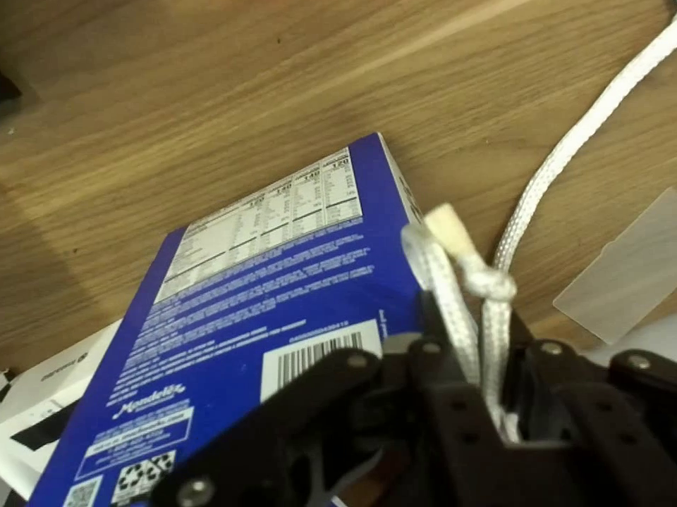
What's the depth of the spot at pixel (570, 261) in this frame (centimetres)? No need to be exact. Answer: Around 42 centimetres.
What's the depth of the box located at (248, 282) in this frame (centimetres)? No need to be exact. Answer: Around 23 centimetres.
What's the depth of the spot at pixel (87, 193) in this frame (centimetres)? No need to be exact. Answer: Around 35 centimetres.
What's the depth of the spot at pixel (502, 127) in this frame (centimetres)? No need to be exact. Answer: Around 36 centimetres.
